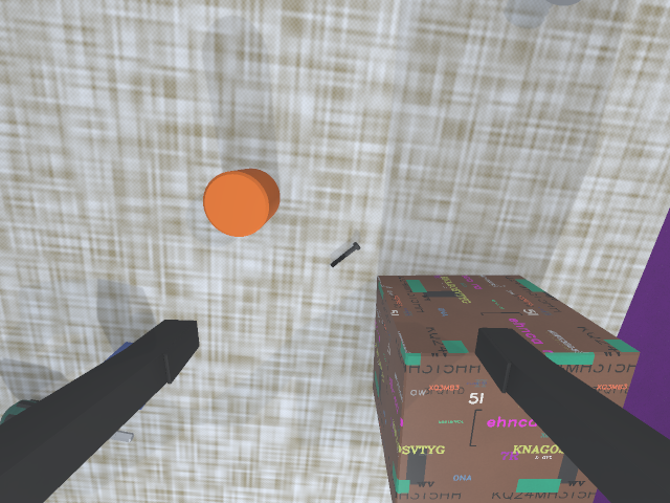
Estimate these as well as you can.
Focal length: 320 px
the bolt at column 345, row 254 distance to camera (cm) ... 19
camera-to-box at column 459, row 402 distance (cm) ... 13
camera range to the spot at column 533, row 261 (cm) ... 20
the spot at column 58, row 71 range from camera (cm) ... 16
the cylinder at column 241, row 201 observed depth (cm) ... 15
